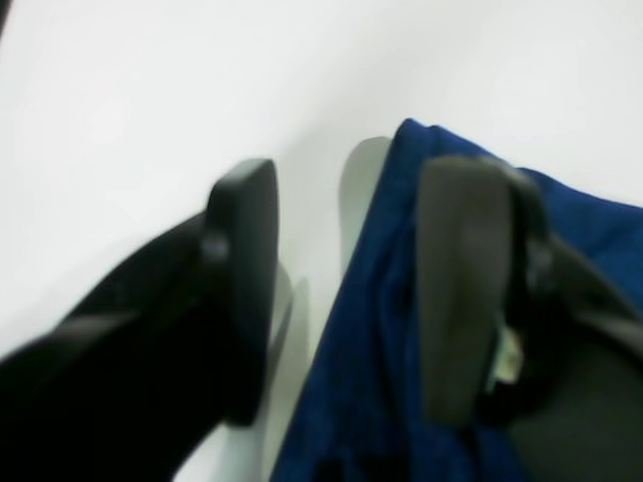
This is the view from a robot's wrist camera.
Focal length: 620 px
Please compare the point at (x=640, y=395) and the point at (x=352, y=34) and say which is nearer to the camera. point at (x=640, y=395)
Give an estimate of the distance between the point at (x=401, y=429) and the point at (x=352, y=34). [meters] 0.110
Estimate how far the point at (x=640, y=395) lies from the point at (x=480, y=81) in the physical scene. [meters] 0.131
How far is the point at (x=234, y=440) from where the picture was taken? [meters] 0.164
